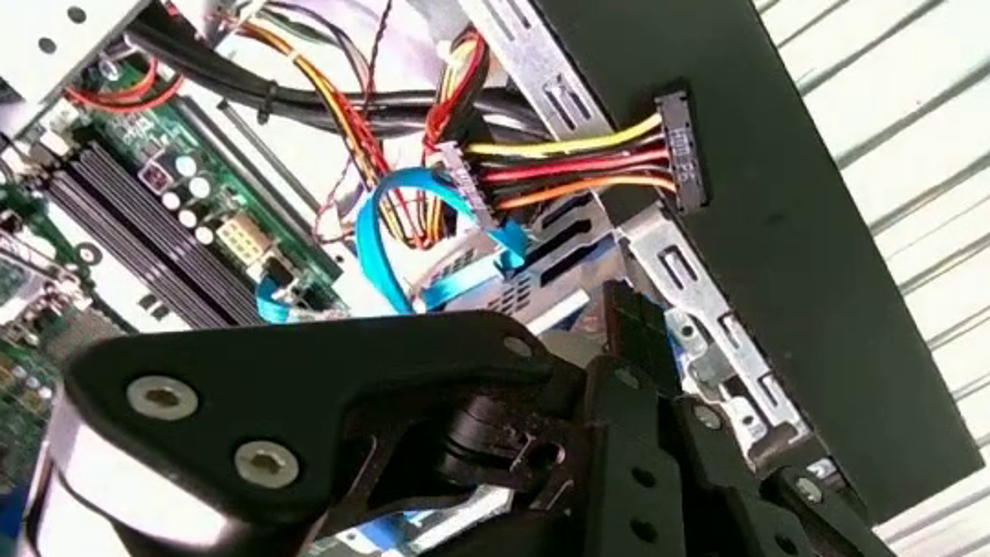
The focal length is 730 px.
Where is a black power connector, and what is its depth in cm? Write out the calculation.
Position in the image: (671, 143)
Endpoints: (670, 92), (695, 210)
Size in the image = sqrt((695 - 670)^2 + (210 - 92)^2) = 121 px
Actual size ≈ 2.3 cm
Depth = focal length * actual size / size in the image = 730 * 2.3 / 121 = 13.9 cm
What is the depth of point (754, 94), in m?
0.15
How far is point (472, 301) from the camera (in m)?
0.26
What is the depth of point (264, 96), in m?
0.25
